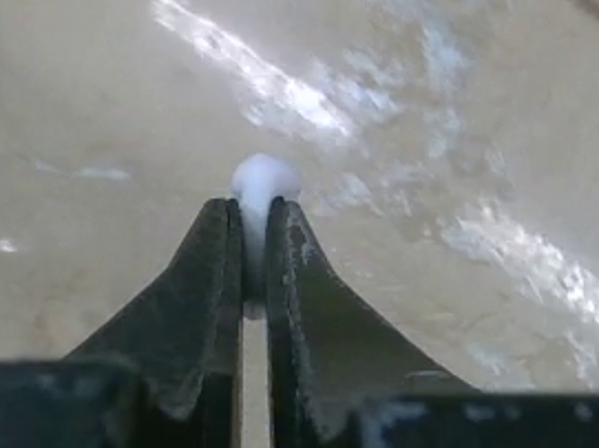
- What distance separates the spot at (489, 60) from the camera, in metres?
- Its depth is about 0.347 metres.
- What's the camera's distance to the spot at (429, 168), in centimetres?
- About 34.5 centimetres from the camera.
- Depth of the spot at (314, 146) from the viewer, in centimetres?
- Maybe 35.5 centimetres.
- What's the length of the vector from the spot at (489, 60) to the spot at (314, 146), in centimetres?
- I'd say 7.8 centimetres.
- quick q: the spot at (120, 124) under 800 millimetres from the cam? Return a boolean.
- True
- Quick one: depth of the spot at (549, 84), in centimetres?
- That's 34.2 centimetres.
